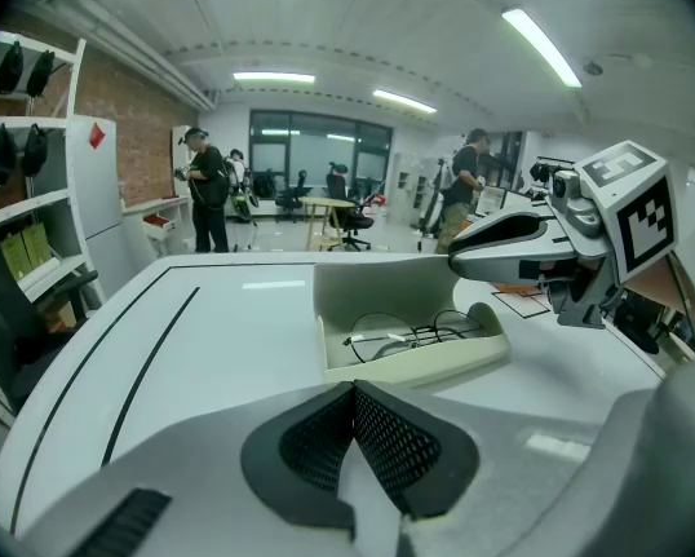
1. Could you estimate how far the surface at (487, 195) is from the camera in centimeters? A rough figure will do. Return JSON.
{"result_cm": 227}
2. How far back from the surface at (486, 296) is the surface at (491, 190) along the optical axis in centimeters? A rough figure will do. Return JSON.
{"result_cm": 196}
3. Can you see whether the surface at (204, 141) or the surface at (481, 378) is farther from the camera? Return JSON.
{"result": "surface at (204, 141)"}
